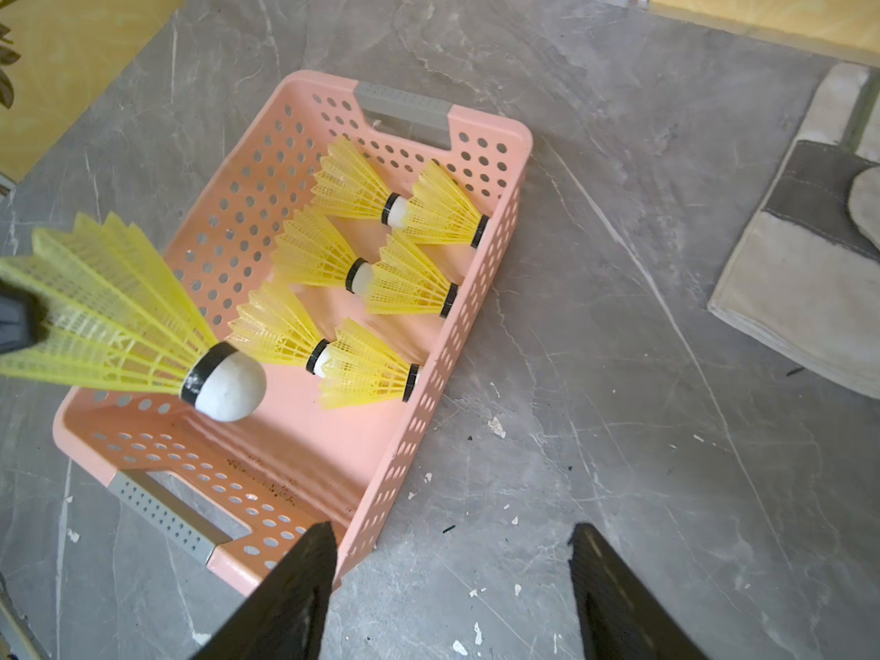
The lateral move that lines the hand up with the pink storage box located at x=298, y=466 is 11.4 cm to the left.
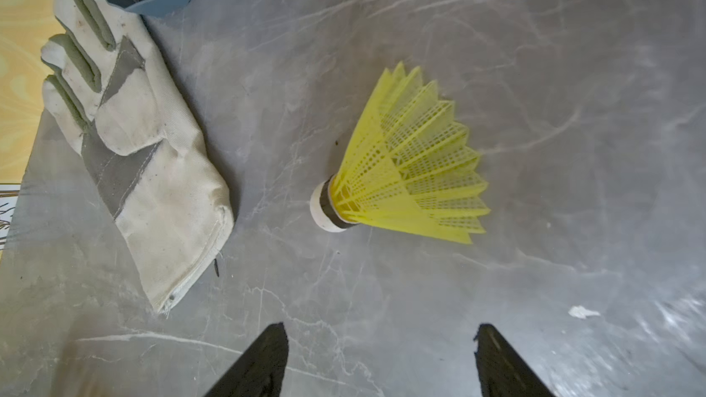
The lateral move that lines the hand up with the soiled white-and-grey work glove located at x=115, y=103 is 21.0 cm to the left.
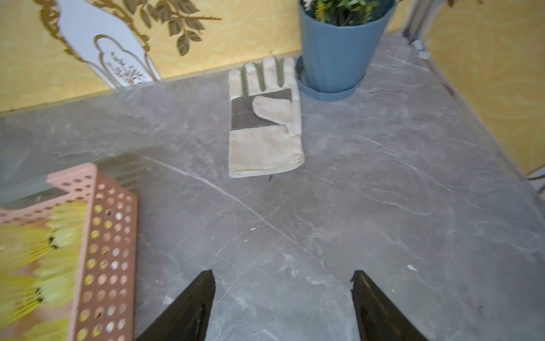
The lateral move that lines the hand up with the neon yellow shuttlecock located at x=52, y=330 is 27.7 cm to the left.
